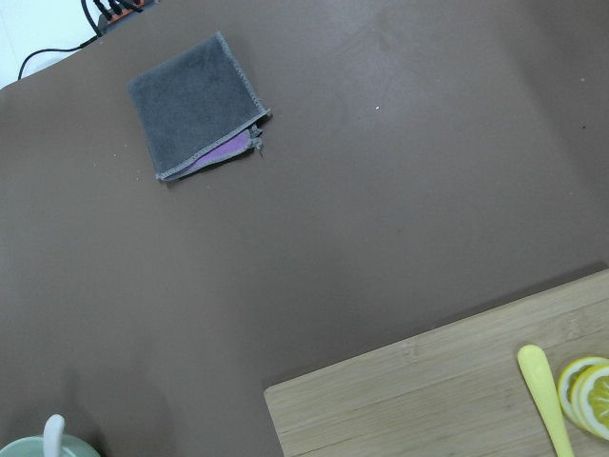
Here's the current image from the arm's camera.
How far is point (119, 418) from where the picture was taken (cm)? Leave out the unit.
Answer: 46.6
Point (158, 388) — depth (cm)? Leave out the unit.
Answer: 46.0
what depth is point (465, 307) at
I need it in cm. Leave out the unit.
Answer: 40.0
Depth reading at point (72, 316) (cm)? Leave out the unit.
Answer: 48.8
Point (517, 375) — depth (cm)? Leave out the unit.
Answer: 37.0
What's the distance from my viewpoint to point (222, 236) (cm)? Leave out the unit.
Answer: 45.7
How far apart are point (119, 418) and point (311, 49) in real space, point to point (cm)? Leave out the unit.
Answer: 43.6
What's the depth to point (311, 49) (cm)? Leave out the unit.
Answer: 45.2
